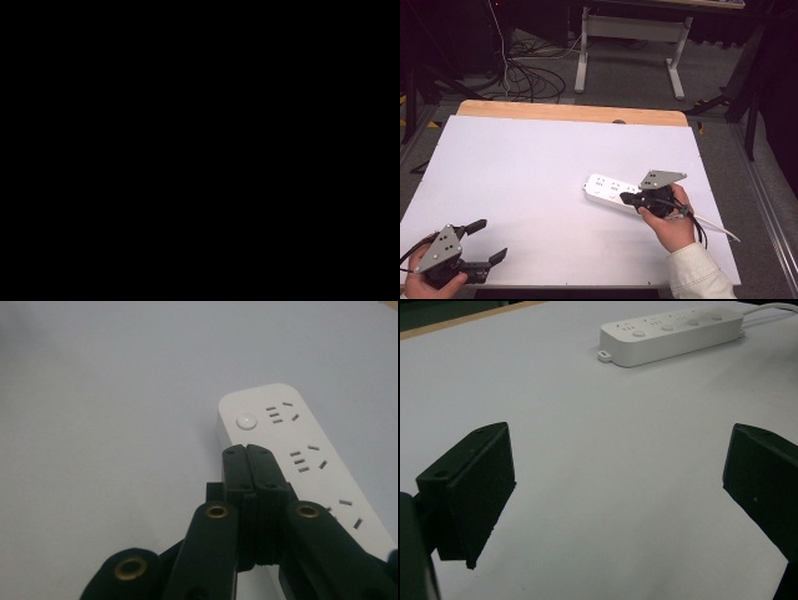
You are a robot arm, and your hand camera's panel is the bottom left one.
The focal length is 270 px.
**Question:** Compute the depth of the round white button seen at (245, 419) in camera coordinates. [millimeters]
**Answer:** 193 mm or so.

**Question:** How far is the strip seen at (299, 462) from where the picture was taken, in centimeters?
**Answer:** Somewhere near 17.5 cm.

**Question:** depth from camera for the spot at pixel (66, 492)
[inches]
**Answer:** The spot at pixel (66, 492) sits about 8.1 in away.

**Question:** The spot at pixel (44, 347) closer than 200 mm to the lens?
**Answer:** No.

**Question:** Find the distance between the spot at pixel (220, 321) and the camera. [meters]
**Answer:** Approximately 0.313 m.

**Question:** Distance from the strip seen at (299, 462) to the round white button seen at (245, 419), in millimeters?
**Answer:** roughly 47 mm

